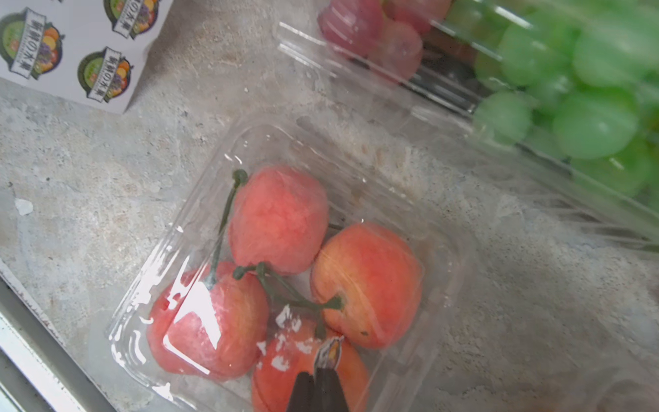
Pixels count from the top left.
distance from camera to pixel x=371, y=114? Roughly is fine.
16 centimeters
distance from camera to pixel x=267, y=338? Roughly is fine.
12 centimeters
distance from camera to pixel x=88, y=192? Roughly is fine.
15 centimeters
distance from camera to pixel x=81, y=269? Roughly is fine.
14 centimeters
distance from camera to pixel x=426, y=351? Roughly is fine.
16 centimeters
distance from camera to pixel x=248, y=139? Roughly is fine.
16 centimeters
